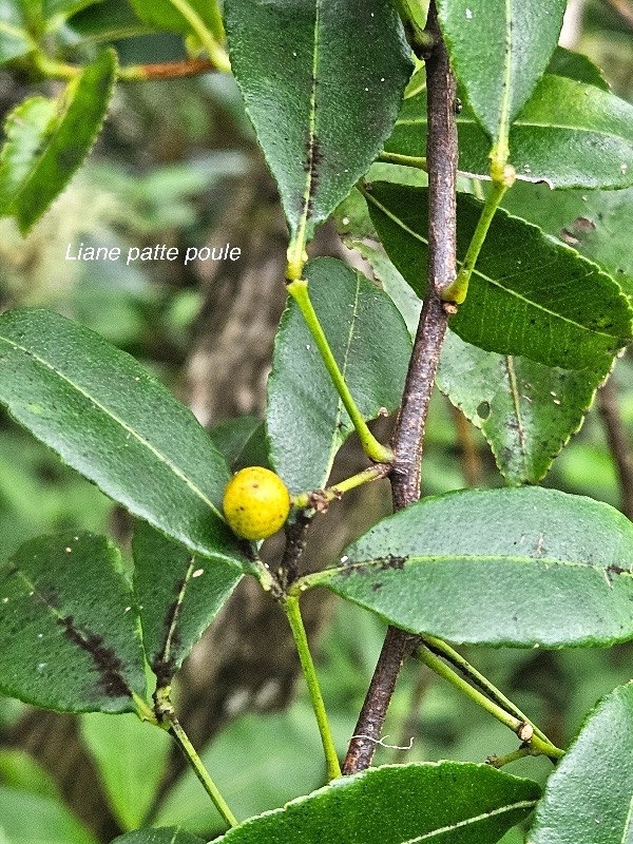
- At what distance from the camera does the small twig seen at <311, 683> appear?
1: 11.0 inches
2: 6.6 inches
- 2
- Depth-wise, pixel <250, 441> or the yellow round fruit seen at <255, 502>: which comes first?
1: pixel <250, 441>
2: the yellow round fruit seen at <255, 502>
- 2
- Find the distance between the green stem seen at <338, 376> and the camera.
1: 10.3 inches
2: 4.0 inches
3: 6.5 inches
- 3
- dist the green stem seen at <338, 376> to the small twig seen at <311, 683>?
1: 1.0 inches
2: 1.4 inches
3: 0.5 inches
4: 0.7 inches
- 2
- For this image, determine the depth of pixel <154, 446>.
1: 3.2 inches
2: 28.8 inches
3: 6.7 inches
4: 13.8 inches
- 3
